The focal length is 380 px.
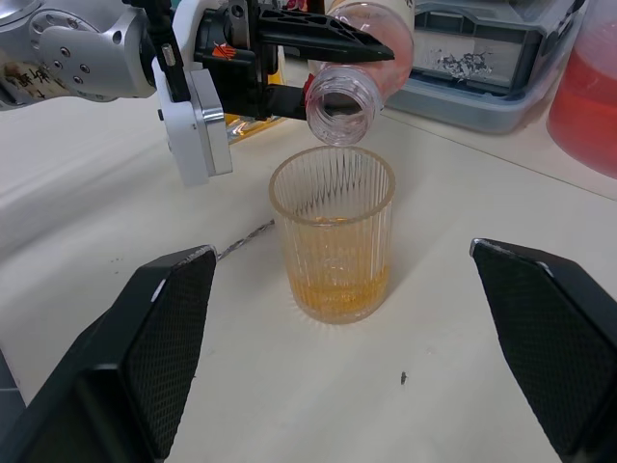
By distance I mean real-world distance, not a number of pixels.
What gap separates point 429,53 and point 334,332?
0.291m

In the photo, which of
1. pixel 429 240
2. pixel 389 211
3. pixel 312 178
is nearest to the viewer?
pixel 389 211

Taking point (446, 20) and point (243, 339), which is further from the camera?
point (446, 20)

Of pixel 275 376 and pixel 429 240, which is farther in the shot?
pixel 429 240

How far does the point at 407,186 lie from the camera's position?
1.100 feet

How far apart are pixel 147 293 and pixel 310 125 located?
0.549ft

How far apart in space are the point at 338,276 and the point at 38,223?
294 mm

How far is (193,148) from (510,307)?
141 millimetres

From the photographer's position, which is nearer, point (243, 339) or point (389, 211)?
point (389, 211)

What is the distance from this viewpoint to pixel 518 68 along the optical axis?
33.2 centimetres

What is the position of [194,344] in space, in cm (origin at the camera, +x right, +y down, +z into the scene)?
(-2.5, 2.6, 8.4)

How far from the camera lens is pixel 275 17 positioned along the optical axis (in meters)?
0.202

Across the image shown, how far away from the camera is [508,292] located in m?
0.086

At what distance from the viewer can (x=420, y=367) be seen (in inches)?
8.81

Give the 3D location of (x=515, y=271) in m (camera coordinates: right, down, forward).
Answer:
(0.045, 0.009, 0.082)

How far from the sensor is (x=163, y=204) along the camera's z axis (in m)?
0.345

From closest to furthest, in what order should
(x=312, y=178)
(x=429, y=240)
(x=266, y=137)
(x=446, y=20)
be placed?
(x=312, y=178) < (x=429, y=240) < (x=446, y=20) < (x=266, y=137)

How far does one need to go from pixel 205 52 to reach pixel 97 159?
273 mm

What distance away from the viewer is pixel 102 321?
6.3cm

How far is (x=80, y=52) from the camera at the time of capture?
8.09 inches

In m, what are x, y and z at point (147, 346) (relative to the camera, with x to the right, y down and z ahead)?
(-0.027, 0.020, 0.063)

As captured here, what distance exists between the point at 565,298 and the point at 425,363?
0.175 meters

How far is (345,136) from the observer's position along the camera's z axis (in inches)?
8.50
